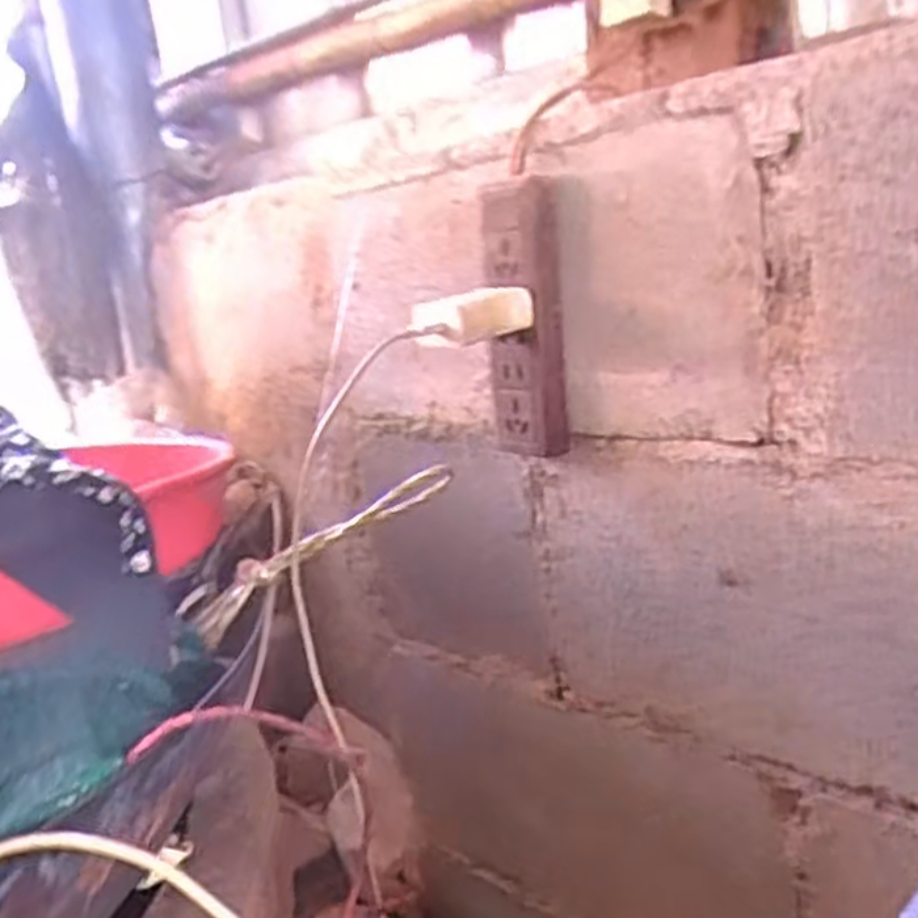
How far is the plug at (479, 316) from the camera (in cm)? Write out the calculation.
Edges: (410, 328), (532, 297)
Physical size ≈ 8.0 cm
Apparent size = √((532 − 410)² + (328 − 297)²) = 126 px
Focal length ≈ 970 px
Distance from the camera = focal length × physical size ÷ apparent size = 970 × 8.0 ÷ 126 = 61.6 cm
